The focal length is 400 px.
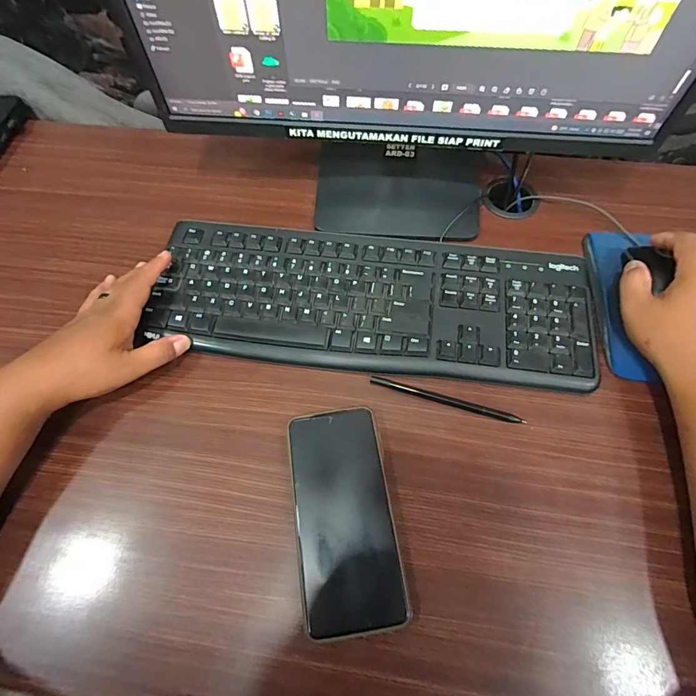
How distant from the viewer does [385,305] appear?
39.3 centimetres

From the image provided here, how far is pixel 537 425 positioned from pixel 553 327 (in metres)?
0.094

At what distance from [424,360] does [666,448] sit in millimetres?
217

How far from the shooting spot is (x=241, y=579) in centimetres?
31.1

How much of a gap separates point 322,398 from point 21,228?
0.432 m

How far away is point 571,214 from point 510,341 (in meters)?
0.199

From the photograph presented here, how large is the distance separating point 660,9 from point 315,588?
505 millimetres

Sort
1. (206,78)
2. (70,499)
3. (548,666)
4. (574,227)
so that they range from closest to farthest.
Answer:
(548,666)
(70,499)
(206,78)
(574,227)

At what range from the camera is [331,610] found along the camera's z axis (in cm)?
29.0

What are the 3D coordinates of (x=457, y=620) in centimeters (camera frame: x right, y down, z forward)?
(8.0, 20.0, 29.5)

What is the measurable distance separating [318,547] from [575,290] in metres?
0.333

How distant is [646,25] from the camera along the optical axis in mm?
311

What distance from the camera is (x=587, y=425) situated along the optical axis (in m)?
0.359

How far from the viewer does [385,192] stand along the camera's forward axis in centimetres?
47.5

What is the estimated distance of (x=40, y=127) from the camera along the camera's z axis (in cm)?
55.8

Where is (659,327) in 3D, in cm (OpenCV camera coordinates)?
(26.4, -1.7, 34.0)

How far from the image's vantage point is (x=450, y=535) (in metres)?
0.319

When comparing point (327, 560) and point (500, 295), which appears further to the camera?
point (500, 295)

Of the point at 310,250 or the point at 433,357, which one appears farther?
the point at 310,250

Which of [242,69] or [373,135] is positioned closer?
[242,69]

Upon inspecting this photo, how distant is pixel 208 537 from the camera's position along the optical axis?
32.4cm

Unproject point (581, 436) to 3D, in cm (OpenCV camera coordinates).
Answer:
(20.6, 7.8, 35.4)

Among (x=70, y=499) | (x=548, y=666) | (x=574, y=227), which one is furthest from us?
(x=574, y=227)
